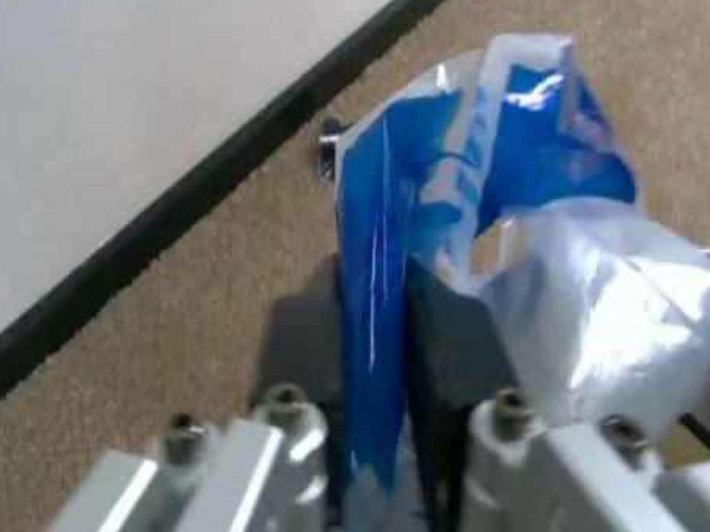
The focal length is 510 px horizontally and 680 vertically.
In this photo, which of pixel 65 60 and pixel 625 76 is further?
pixel 625 76

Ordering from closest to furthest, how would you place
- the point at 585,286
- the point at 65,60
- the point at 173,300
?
the point at 585,286 → the point at 65,60 → the point at 173,300

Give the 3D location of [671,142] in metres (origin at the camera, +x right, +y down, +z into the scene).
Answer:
(0.360, -0.106, 0.605)

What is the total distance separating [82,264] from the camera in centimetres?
41.1

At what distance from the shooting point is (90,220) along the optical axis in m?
0.391

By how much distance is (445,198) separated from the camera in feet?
0.440

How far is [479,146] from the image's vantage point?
143 millimetres

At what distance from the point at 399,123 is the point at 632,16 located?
0.672m

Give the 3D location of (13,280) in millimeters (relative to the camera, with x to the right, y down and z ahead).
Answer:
(-254, 8, 363)

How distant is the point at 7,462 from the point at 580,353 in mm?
439

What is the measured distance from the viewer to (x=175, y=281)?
470mm

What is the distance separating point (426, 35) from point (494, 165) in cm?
50.6

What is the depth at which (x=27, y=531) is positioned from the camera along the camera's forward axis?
38.1 cm

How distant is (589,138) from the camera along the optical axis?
0.166 m

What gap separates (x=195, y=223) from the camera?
0.491 meters

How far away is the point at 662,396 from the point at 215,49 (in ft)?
1.155

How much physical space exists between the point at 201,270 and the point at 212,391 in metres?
0.090

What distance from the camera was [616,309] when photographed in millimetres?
149

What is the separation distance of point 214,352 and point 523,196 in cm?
35.2

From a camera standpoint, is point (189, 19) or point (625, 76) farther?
point (625, 76)

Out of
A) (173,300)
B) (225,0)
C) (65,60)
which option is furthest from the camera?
(173,300)

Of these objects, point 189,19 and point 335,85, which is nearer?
point 189,19

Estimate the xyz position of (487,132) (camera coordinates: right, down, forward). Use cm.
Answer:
(3.7, -2.8, 14.6)
